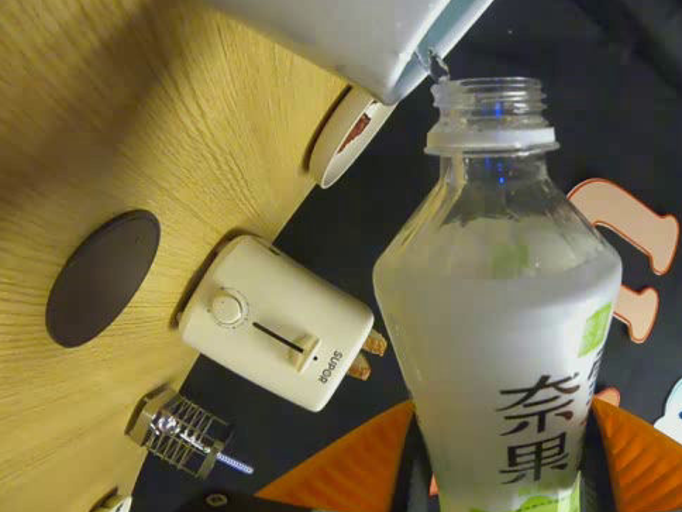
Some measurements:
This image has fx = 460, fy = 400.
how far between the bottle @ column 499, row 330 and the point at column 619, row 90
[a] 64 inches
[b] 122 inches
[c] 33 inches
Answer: c
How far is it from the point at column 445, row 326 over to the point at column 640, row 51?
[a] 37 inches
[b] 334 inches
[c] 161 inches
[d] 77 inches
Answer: a
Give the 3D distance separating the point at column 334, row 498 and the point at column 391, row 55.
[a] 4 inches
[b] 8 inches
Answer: a
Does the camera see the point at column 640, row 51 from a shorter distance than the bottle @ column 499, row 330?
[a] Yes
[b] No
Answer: b
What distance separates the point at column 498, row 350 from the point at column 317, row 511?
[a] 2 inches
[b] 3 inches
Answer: a
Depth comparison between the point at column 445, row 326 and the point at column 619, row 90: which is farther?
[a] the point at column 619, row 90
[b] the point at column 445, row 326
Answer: a
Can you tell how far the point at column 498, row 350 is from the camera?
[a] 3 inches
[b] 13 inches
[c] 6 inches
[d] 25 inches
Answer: a
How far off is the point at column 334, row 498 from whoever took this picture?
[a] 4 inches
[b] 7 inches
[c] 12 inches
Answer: a
